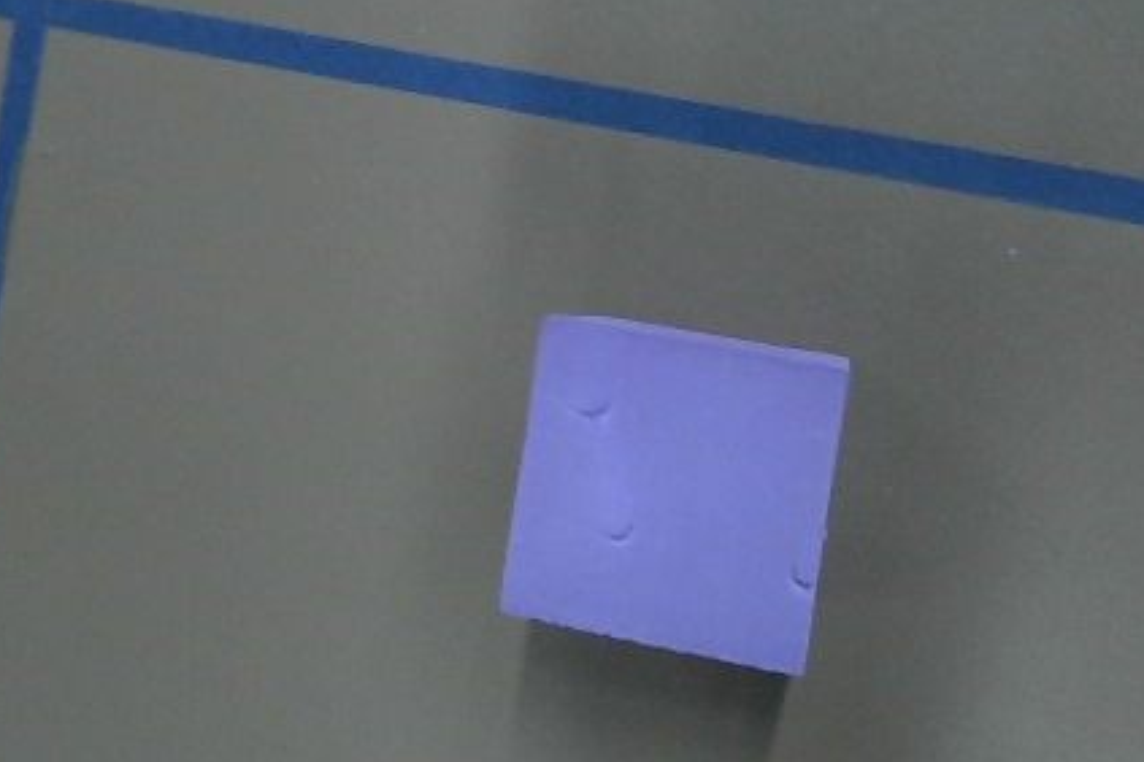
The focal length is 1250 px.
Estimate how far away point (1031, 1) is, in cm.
28.7
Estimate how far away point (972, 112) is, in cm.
29.0
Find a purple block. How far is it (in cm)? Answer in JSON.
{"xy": [674, 485], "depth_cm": 24.2}
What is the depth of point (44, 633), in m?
0.34
